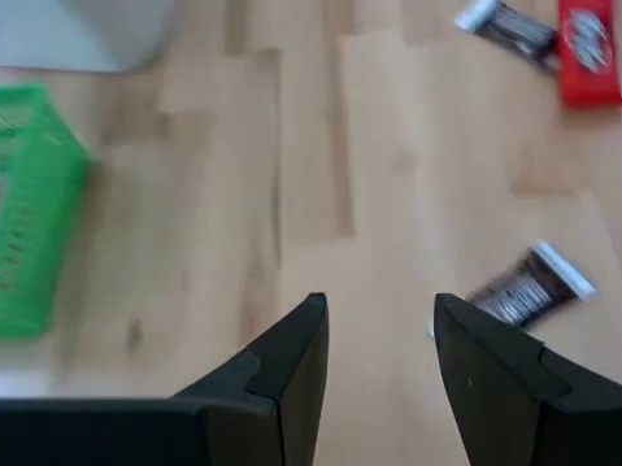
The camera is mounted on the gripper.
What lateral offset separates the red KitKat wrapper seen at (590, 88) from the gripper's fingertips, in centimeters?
12.8 cm right
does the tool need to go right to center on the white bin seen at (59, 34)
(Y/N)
N
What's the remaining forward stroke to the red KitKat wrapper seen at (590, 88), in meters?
0.153 m
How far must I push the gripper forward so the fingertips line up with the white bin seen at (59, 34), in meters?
0.211 m
